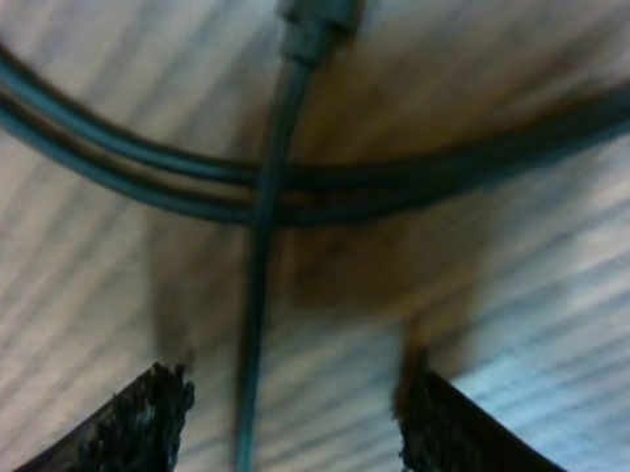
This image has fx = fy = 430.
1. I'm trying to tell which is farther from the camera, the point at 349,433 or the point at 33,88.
the point at 349,433
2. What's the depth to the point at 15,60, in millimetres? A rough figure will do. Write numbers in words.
eighty-five millimetres
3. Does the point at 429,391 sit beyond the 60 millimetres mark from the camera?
yes
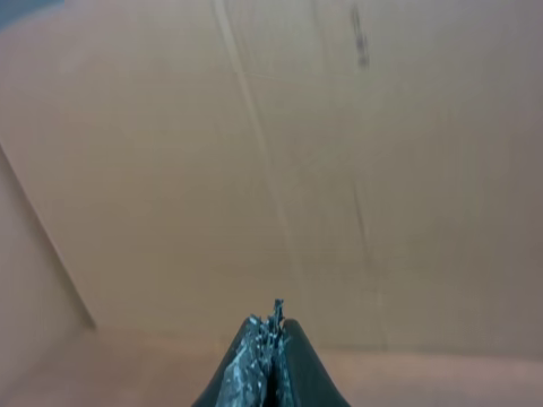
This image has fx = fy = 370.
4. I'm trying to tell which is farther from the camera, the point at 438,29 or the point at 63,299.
the point at 63,299
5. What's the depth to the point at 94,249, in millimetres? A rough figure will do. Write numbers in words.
nine hundred thirteen millimetres
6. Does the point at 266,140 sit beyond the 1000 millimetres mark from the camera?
no
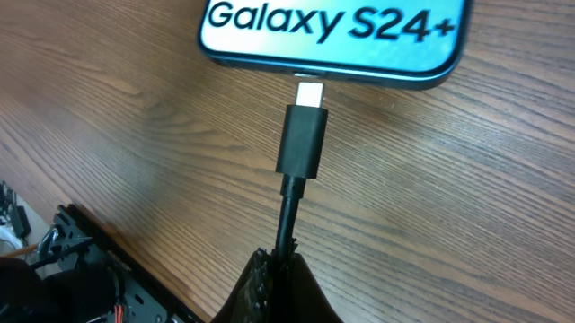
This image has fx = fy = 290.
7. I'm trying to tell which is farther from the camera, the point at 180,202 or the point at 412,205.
the point at 180,202
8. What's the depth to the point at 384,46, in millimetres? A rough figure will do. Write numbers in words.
seventy-three millimetres
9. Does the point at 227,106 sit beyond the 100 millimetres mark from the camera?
yes
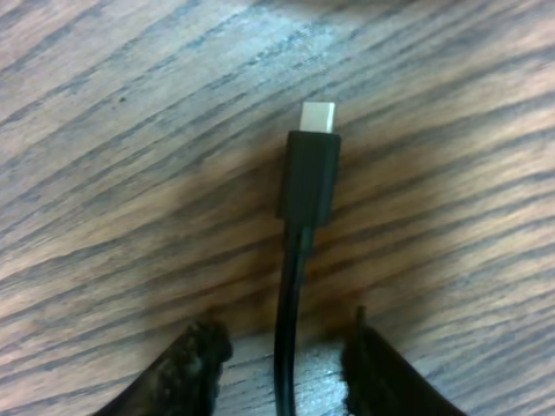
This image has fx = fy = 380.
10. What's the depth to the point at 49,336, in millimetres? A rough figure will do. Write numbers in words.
one hundred one millimetres
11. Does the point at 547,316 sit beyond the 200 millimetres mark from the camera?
no
